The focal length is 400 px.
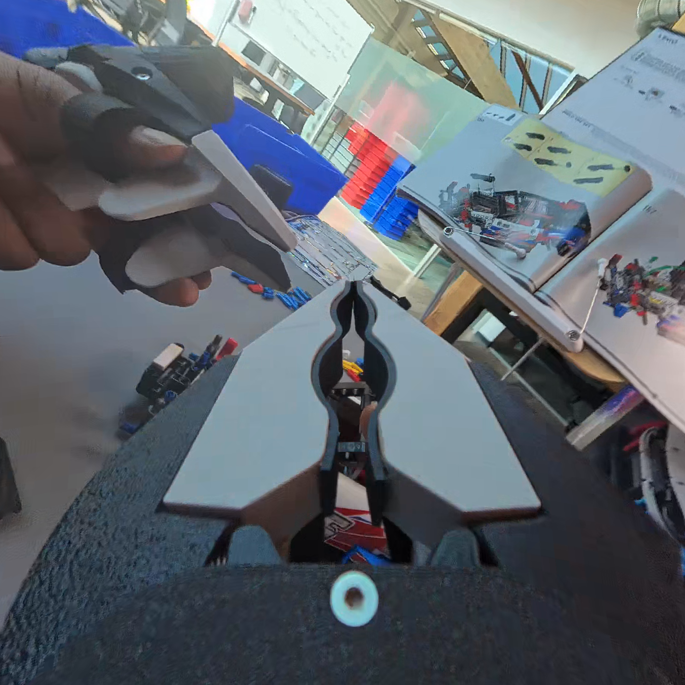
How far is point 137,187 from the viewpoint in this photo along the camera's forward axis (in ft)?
0.55

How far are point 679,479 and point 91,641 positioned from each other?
22.21 inches

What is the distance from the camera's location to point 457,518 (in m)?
0.07

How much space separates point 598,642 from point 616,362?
446mm

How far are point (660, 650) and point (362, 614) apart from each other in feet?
0.12

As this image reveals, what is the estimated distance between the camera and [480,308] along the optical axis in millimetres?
2153

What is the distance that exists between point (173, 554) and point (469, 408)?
57mm

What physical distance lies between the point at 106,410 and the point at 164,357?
4.1 centimetres

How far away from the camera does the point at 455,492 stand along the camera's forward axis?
0.07 metres

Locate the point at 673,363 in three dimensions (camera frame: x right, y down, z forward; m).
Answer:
(0.343, 0.021, 0.402)

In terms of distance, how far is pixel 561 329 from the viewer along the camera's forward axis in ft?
1.38

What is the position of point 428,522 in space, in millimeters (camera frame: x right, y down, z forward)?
(15, 31, 71)

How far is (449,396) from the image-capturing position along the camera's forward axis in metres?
0.09

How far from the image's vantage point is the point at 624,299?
16.45 inches

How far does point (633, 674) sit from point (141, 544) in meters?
0.06

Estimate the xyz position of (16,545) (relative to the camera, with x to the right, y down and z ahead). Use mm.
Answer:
(-126, 78, 164)

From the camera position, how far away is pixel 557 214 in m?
0.46

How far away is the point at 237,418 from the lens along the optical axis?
0.08 m
